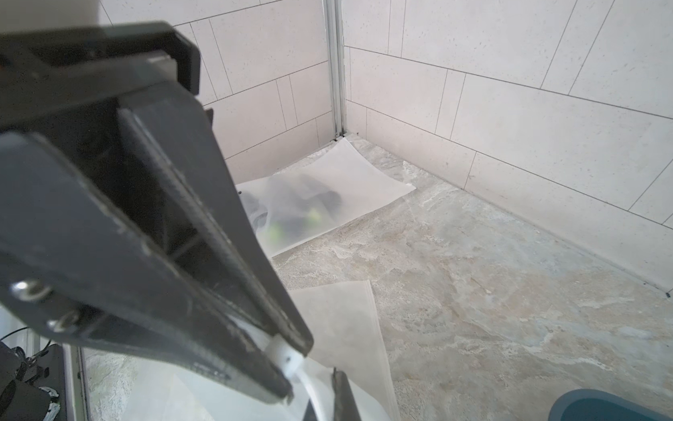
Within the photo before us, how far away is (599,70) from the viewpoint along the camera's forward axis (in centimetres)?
37.5

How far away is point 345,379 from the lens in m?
0.084

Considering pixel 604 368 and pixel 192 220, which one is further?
pixel 604 368

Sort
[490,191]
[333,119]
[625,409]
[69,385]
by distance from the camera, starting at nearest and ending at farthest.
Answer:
[625,409] → [69,385] → [490,191] → [333,119]

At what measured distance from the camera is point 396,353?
361 millimetres

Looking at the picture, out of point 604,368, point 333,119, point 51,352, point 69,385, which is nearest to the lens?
point 604,368

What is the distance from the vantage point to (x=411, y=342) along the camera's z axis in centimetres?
37.0

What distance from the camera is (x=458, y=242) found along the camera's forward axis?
48.3 cm

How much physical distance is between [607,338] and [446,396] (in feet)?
0.759

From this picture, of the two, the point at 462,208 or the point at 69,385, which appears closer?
the point at 69,385

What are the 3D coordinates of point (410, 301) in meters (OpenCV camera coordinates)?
(0.114, 0.133, 0.412)

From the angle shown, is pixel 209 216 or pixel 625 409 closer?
pixel 209 216

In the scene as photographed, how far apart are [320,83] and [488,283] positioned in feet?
1.996

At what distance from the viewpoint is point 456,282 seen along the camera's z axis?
0.428 m

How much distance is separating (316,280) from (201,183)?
0.399 m

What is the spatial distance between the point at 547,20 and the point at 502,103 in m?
0.112

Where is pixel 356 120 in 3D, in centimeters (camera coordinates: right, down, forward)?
(5.5, -23.4, 78.6)

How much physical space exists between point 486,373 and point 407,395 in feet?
0.343

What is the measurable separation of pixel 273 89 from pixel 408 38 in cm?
32.5

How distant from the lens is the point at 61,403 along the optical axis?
336 millimetres

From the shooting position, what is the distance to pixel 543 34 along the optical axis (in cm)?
40.5

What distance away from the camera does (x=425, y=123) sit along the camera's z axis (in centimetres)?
61.6

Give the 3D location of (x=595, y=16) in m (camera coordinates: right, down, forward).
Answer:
(0.318, -0.221, 0.361)
